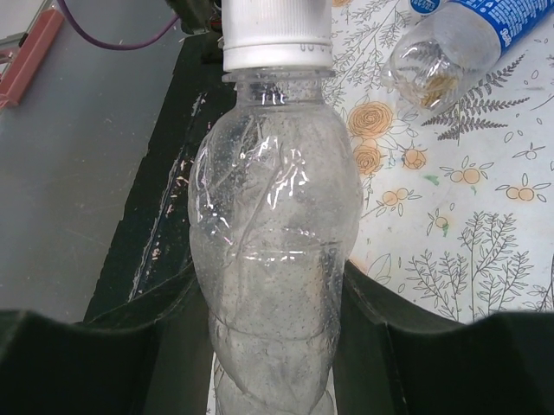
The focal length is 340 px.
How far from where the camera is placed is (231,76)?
3.60 inches

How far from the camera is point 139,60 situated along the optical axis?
487 mm

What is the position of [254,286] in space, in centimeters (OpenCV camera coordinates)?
(-0.6, 2.0, 8.9)

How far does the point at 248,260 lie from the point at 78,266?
361 millimetres

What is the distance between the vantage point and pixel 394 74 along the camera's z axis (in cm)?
26.3

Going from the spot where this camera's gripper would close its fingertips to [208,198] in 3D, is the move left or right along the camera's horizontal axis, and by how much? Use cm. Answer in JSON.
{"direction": "left", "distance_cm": 1.8}

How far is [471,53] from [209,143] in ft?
0.762

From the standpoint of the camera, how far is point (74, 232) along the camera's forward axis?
0.398 metres

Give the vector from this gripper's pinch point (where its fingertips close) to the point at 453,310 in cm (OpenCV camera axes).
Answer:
(11.9, 4.8, 7.7)

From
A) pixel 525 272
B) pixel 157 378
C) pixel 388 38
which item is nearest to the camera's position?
pixel 157 378

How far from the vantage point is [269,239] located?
0.088 metres

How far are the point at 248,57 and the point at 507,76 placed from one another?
279 millimetres

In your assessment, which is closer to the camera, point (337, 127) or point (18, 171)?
point (337, 127)

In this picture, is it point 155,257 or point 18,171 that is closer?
point 155,257

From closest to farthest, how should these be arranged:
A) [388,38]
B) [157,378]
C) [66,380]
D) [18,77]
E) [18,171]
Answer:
[66,380] → [157,378] → [388,38] → [18,171] → [18,77]

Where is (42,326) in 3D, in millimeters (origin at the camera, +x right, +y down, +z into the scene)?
(-27, 13, 39)

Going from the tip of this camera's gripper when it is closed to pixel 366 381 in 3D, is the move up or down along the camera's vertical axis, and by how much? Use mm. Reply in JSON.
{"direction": "down", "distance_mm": 19}

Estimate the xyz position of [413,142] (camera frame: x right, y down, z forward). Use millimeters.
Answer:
(113, -58, 282)

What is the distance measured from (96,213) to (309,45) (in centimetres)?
38.5

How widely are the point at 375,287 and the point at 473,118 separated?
0.236m

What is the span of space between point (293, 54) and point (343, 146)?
0.029 metres

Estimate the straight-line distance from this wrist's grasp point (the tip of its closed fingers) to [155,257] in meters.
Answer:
0.229

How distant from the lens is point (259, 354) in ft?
0.308

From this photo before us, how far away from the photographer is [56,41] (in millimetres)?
620

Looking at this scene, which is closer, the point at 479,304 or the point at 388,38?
the point at 479,304

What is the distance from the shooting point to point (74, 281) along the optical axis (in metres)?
0.369

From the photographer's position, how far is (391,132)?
29.3 cm
